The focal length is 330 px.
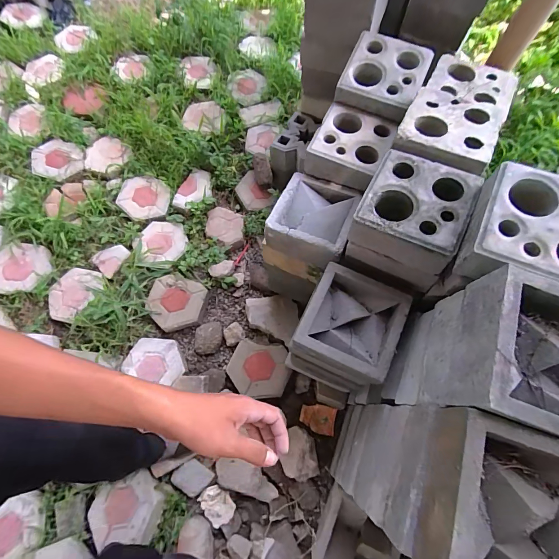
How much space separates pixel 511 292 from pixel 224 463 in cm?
88.9

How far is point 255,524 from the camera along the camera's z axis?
0.976 m

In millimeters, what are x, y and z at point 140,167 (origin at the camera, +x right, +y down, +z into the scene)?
(-568, -458, 1351)

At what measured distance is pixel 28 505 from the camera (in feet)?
3.191

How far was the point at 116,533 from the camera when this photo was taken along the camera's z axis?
91.4 cm

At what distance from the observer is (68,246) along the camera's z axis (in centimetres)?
126.4

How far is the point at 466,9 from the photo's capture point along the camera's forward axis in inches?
37.36

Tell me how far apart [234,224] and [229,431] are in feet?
3.402

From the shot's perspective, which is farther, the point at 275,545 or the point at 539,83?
the point at 539,83

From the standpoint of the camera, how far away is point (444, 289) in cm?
69.4

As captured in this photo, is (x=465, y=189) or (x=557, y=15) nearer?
(x=465, y=189)

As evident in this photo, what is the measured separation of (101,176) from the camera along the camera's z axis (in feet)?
4.449

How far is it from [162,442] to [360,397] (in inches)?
23.16

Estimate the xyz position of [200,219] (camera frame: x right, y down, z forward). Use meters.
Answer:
(-0.312, -0.235, 1.303)

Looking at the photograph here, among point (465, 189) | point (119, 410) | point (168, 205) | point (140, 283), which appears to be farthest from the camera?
point (168, 205)

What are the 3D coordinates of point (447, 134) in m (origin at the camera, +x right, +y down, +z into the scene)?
(0.364, -0.315, 0.715)

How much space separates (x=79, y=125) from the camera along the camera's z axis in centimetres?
142.7

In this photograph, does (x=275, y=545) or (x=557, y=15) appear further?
(x=557, y=15)

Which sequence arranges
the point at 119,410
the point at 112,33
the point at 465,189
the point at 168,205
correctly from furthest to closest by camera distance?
the point at 112,33 > the point at 168,205 > the point at 465,189 > the point at 119,410

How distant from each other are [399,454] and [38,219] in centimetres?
141.2

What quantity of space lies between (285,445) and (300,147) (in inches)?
41.66

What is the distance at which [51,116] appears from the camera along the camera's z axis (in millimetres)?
1416

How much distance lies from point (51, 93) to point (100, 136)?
0.301 meters
